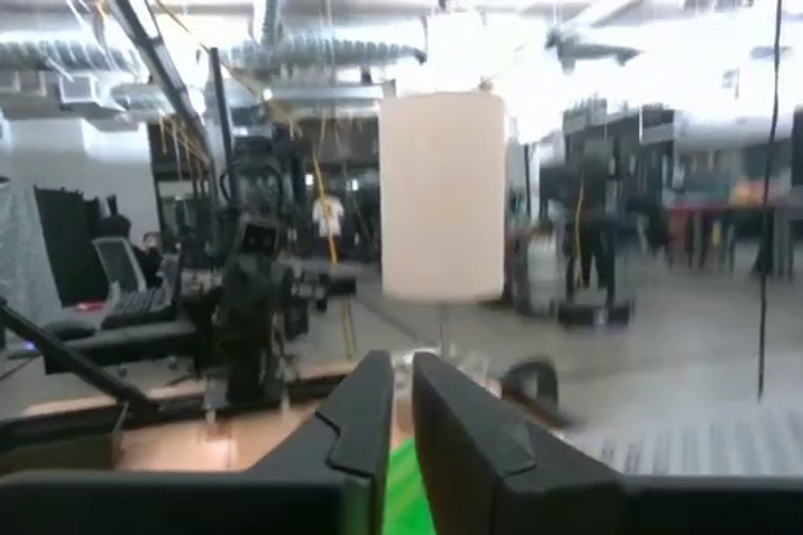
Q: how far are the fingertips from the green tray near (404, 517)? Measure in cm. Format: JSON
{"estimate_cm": 39.4}

